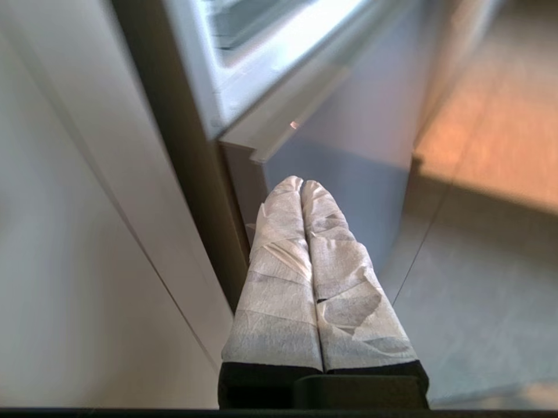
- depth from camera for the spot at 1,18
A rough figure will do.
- 20 cm
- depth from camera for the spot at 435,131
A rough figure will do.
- 156 cm
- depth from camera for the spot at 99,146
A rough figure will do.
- 28 cm
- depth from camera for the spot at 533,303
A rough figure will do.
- 104 cm
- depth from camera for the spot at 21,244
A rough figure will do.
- 25 cm
